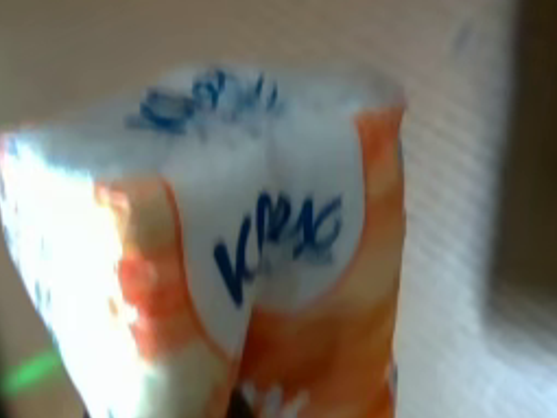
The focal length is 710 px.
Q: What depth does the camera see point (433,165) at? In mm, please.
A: 134 mm.
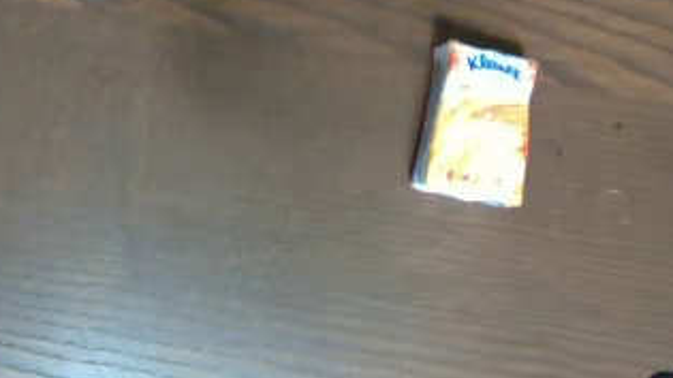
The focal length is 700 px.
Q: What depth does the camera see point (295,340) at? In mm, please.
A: 349 mm.
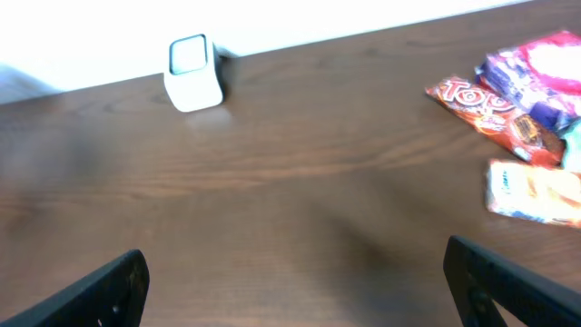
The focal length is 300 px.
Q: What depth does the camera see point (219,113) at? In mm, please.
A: 511 mm.
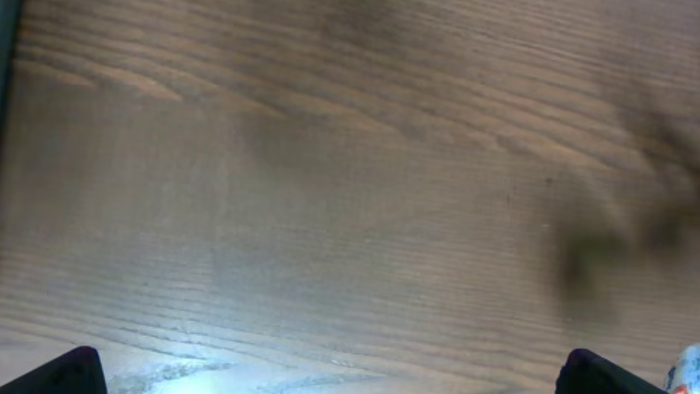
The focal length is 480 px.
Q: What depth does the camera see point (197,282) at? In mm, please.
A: 330 mm.
